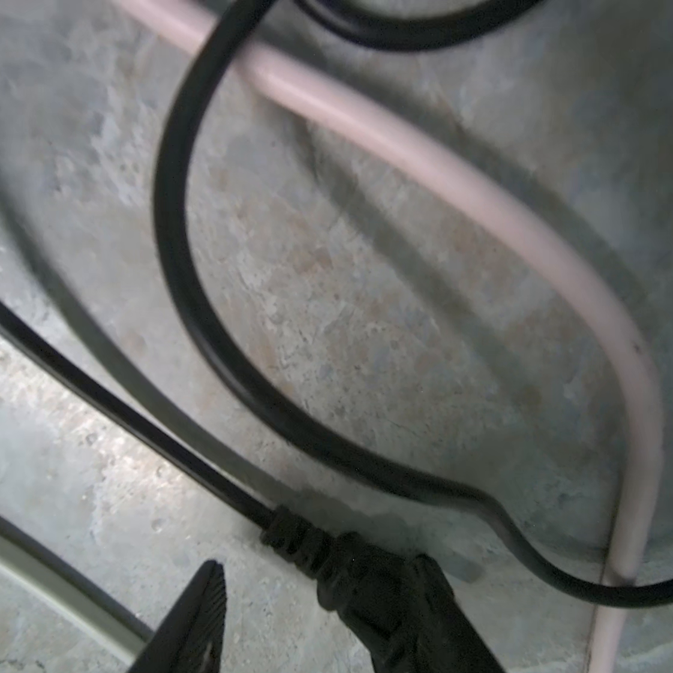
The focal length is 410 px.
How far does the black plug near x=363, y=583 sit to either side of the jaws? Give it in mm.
14 right
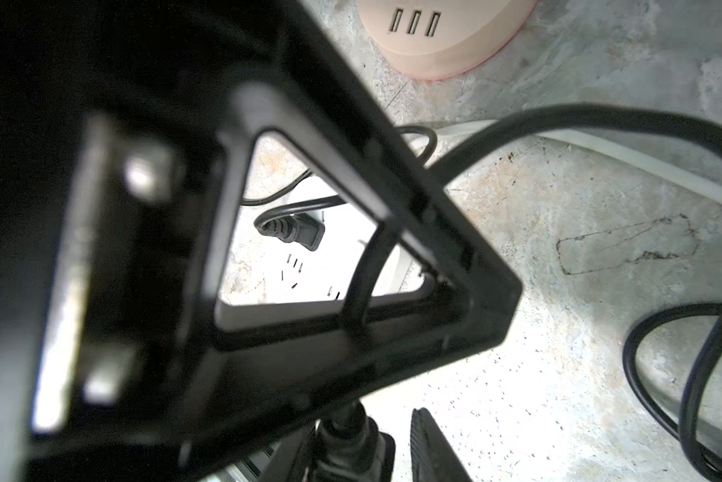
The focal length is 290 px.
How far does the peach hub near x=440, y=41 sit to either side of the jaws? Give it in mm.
44 right
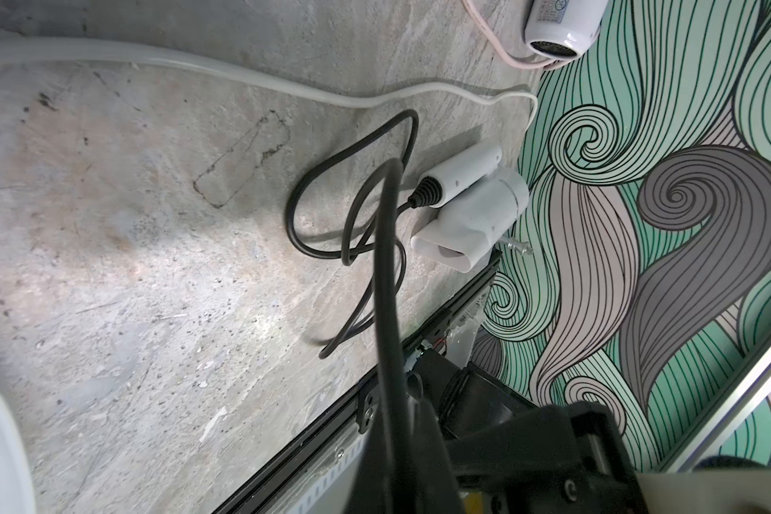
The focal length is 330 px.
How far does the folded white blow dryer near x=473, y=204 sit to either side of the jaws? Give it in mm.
72 right
